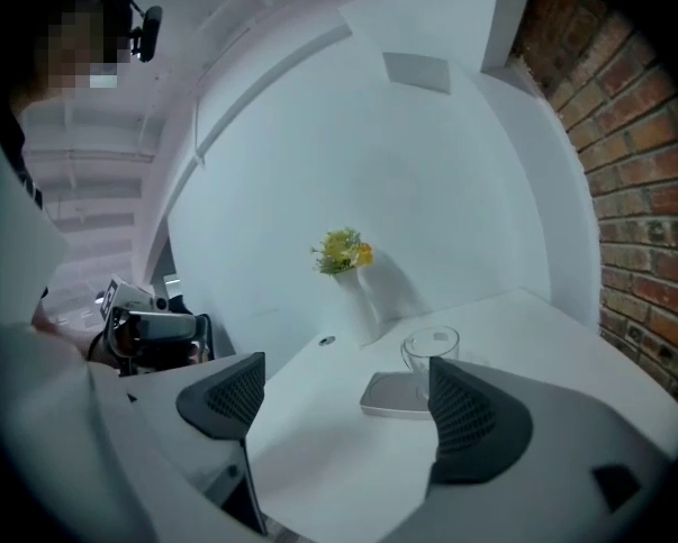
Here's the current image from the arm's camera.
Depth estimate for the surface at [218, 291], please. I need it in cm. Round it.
102
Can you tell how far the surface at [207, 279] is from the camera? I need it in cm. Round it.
107
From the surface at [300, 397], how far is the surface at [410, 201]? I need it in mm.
631
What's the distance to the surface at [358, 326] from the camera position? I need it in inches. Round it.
19
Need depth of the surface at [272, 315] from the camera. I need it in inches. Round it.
33
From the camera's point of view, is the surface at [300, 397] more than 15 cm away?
Yep
